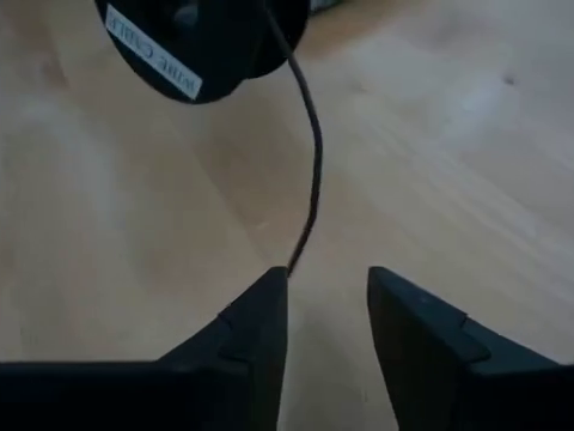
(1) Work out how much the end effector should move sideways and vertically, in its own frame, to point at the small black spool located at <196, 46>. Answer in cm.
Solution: left by 4.1; up by 6.3
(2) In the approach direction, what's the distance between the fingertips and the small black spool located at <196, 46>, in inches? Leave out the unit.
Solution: 1.6
